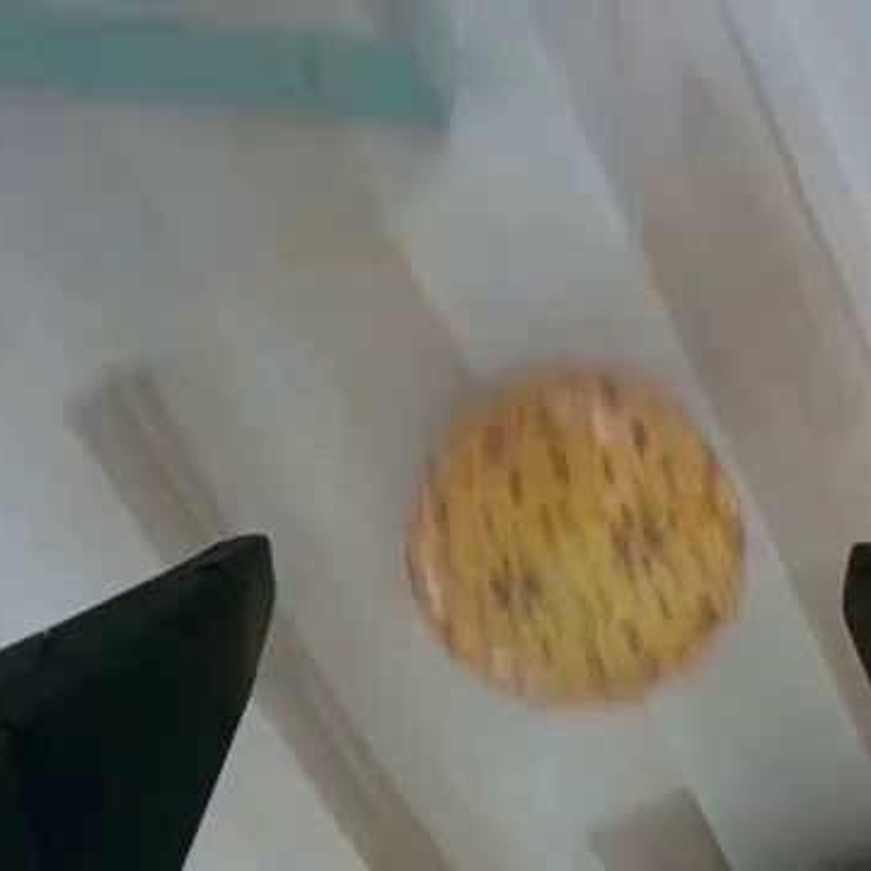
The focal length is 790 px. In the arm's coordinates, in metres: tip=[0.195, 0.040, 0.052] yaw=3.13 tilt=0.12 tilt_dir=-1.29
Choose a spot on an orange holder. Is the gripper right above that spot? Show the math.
Orange holder: pixel (577, 533)
Spot straight below the gripper: (554, 500)
Error right in the picture ≈ 0.004 m
Error up in the picture ≈ -0.006 m
Picture right, in the arm's axes = (cos(yaw), sin(yaw)) = (cos(3.13), sin(3.13)) = (-1.000, 0.012)
Picture up, in the arm's axes = (-sin(yaw), cos(yaw)) = (-0.012, -1.000)
Move = error right · picture right + error up · picture up = 0.004 · (-1.000, 0.012) + (-0.006) · (-0.012, -1.000) = (-0.004, 0.006) m
Target = tip + move = (0.195, 0.040) + (-0.004, 0.006) = (0.191, 0.046) m
Distance to move = √((-0.004)² + 0.006²) = 0.007 m
Lined up (within 0.02 m)? 0.007 < 0.02, so yes
